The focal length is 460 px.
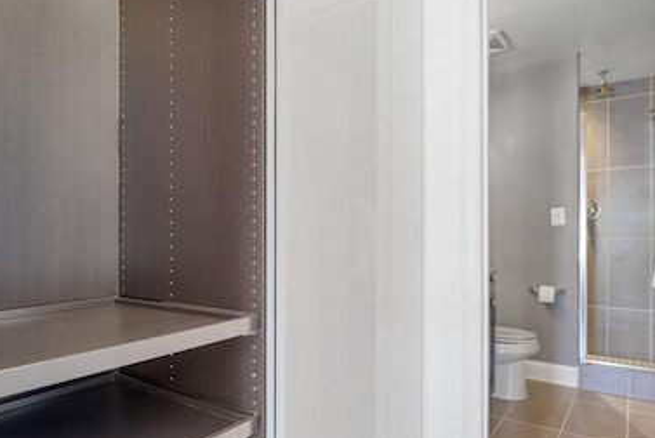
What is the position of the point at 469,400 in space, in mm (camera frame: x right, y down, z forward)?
(486, 621, 1542)

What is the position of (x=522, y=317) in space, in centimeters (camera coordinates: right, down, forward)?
(154, 78, 362)

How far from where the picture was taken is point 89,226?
3.95 ft

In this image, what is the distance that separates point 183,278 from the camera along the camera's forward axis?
3.60 feet

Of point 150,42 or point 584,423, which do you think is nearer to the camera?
point 150,42

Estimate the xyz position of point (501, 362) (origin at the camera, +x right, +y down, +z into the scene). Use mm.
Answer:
(1157, 959, 3024)

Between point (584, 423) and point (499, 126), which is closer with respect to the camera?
point (584, 423)

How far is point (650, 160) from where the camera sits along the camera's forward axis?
11.1 feet

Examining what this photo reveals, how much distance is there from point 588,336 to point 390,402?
9.02ft

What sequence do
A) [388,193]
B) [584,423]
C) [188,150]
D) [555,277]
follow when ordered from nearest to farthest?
[188,150], [388,193], [584,423], [555,277]

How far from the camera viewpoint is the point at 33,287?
3.55ft

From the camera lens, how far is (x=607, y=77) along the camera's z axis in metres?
3.54

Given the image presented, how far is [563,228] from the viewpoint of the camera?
3439 mm

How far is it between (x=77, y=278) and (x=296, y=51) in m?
0.79

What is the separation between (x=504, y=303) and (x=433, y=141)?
2.48 m

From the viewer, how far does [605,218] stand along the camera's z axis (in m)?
3.52

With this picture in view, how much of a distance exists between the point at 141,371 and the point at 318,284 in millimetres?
529

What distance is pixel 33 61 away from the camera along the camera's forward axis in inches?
43.2

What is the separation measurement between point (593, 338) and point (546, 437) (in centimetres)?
129

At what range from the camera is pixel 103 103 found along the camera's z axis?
1.24 metres

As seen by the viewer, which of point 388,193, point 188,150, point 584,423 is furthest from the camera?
point 584,423

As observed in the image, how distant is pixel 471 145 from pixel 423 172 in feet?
0.63

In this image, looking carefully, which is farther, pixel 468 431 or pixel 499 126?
pixel 499 126
